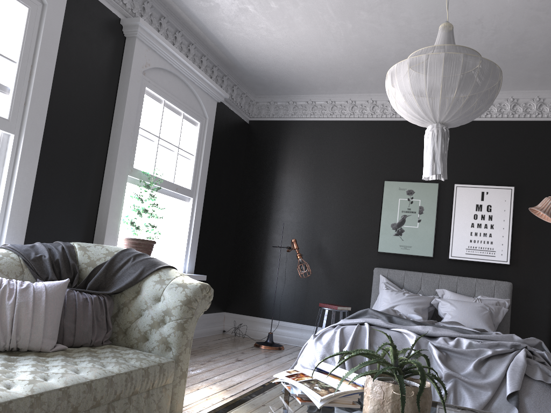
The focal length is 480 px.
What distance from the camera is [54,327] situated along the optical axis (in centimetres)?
292

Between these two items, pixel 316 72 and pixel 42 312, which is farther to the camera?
pixel 316 72

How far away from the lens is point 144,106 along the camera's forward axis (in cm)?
524

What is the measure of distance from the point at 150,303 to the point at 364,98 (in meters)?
5.09

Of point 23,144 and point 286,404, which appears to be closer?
point 286,404

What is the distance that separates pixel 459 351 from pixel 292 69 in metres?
4.41

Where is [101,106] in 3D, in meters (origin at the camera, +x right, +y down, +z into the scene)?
(-1.73, -1.09, 4.73)

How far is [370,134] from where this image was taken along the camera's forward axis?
7.27 meters

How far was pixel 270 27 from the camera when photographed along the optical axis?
5616mm

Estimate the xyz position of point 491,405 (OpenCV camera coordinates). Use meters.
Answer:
(1.66, 1.46, 3.67)

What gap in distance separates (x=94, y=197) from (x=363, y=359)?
299 centimetres

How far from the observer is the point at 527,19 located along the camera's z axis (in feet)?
15.9

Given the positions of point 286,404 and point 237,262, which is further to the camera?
point 237,262

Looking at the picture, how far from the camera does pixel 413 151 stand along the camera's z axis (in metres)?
7.01

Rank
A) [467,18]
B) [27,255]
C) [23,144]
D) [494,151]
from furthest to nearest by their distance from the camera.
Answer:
1. [494,151]
2. [467,18]
3. [23,144]
4. [27,255]

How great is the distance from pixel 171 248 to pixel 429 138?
4063mm

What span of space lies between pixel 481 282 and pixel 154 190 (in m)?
4.35

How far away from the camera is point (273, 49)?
6161 millimetres

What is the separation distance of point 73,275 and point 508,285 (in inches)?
208

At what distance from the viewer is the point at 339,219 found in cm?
725

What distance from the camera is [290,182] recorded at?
7606 millimetres

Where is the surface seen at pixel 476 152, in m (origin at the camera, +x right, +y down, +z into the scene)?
(2.83, -0.90, 6.71)

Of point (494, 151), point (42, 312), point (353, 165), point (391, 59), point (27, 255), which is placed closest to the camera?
point (42, 312)
